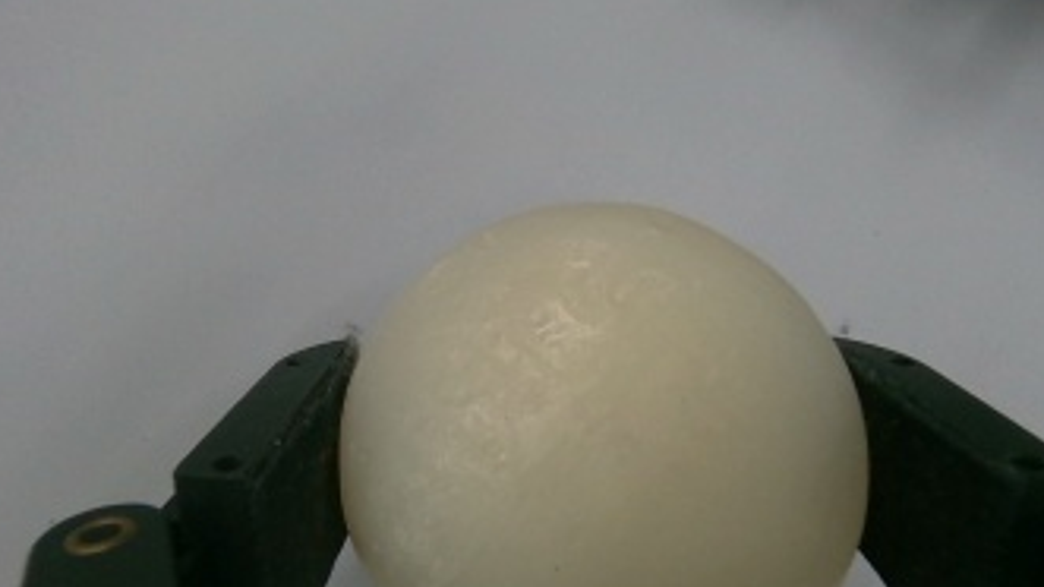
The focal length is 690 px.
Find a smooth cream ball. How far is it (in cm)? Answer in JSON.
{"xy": [604, 430], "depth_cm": 7.1}
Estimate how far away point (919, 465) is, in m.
0.077
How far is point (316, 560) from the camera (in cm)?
8.0
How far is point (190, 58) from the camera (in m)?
0.169
